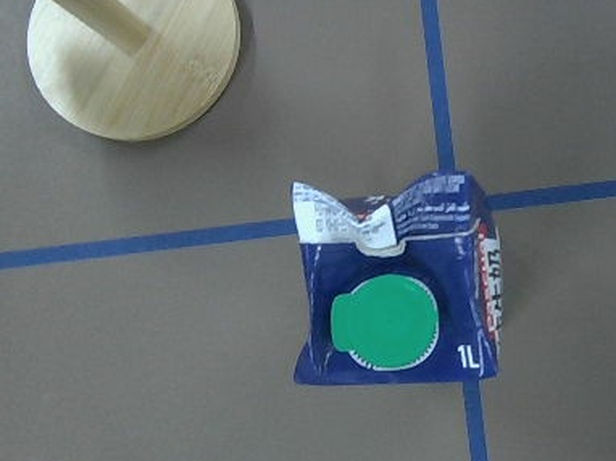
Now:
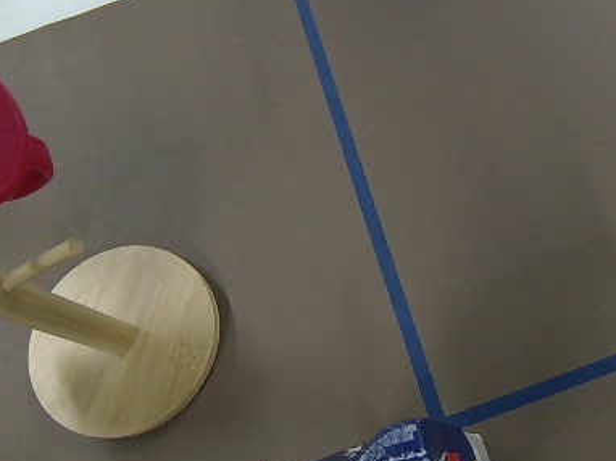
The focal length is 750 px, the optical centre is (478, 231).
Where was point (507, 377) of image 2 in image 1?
[531, 173]
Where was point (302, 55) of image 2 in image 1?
out of view
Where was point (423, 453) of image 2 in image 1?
[465, 208]
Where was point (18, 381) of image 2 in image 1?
[14, 55]
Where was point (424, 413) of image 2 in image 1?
hidden
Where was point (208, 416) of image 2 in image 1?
[213, 139]
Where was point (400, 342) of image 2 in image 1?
[428, 110]
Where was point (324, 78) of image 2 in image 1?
out of view
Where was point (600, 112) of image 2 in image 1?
out of view
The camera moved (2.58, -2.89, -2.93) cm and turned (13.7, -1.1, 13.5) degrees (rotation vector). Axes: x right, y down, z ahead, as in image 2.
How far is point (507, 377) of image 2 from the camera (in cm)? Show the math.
Match in image 1: (531, 173)
Lens distortion: small
With the camera's turn undone = (531, 173) rotated by (-13.7, 1.1, -13.5) degrees = (552, 339)
Parallax in x = 552 - 507 = 45 px
Pixels from centre = 552 - 478 = 74 px
Depth = (focal length * move right - pixels from centre * move ahead) / parallax = (750 * 2.58 - 74 * (-2.93)) / 45 = (1935 - (-216.82)) / 45 = 2151.82 / 45 = 47.8 cm
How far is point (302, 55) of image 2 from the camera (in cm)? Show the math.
Match in image 1: out of view, so can't triangulate
Depth ~ 56.6 cm
